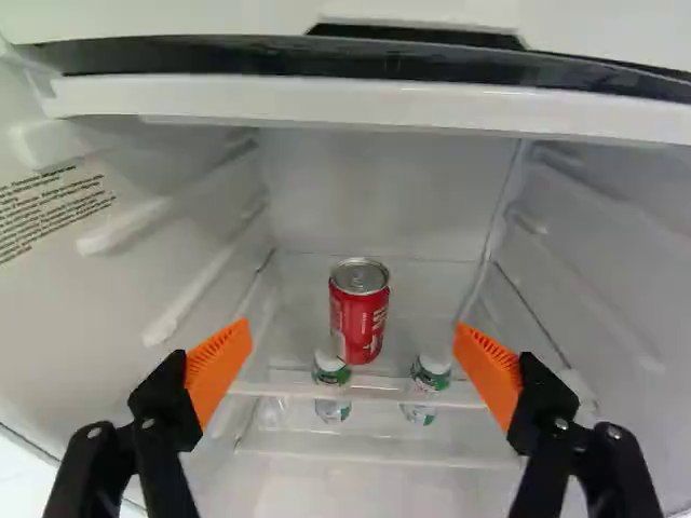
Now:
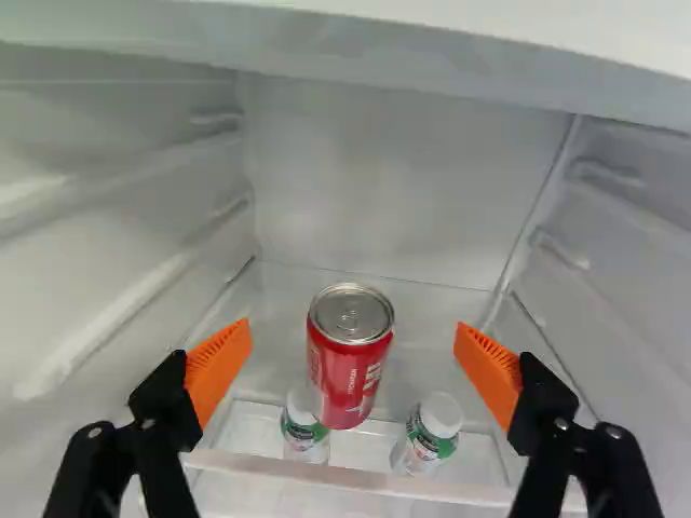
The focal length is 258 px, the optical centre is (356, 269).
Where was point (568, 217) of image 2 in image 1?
[531, 193]
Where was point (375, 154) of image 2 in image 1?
[368, 155]
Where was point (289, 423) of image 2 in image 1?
[319, 372]
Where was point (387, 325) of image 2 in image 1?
[384, 282]
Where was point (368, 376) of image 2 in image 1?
[375, 319]
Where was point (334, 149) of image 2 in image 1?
[333, 154]
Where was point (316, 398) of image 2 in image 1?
[338, 342]
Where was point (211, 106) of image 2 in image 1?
[236, 131]
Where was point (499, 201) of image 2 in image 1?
[475, 184]
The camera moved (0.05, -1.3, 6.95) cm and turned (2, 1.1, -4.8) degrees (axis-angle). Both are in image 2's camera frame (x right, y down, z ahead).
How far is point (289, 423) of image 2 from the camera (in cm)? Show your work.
Same point in image 1: (319, 372)
Lens distortion: small
Without the rotation = (319, 372) rotated by (-2, -1.1, 4.8) degrees = (304, 379)
Disparity in y = 379 - 423 = -44 px
Pixels from centre = 379 - 269 = 110 px
Depth = (focal length * move down - pixels from centre * move ahead) / disparity = (258 * (-1.3) - 110 * 6.95) / (-44) = (-335.4 - 764.5) / (-44) = -1099.9 / (-44) = 25.0 cm
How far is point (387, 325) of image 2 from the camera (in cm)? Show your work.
Same point in image 1: (384, 282)
Lens distortion: small
Without the rotation = (384, 282) rotated by (-2, -1.1, 4.8) degrees = (378, 293)
Disparity in y = 293 - 325 = -32 px
Pixels from centre = 293 - 269 = 24 px
Depth = (focal length * move down - pixels from centre * move ahead) / disparity = (258 * (-1.3) - 24 * 6.95) / (-32) = (-335.4 - 166.8) / (-32) = -502.2 / (-32) = 15.7 cm
